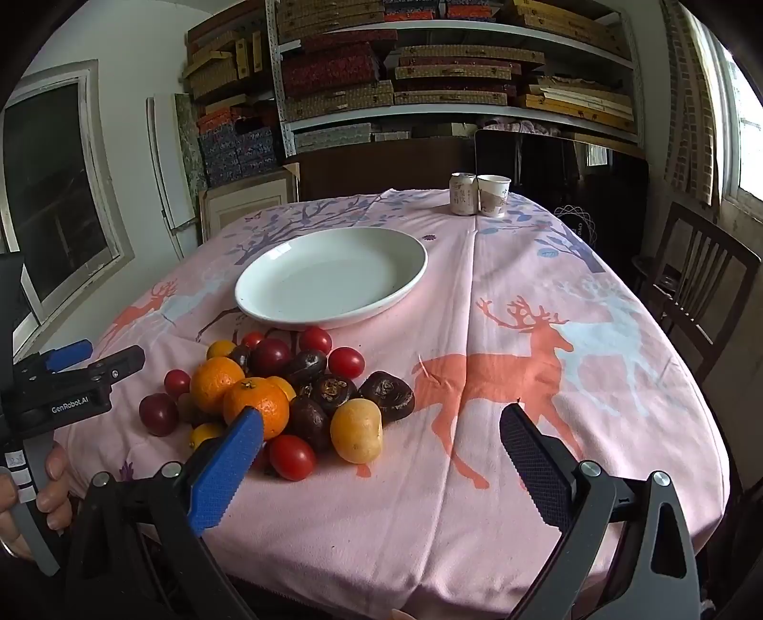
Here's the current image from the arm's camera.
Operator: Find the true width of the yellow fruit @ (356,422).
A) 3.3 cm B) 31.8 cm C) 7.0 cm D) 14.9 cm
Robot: A)
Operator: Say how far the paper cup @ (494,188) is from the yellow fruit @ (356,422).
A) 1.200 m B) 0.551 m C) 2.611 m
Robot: B)
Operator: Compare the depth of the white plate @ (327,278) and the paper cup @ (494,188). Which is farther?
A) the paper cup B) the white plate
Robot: A)
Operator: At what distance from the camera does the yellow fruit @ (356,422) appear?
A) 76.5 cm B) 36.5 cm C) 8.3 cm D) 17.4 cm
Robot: D)
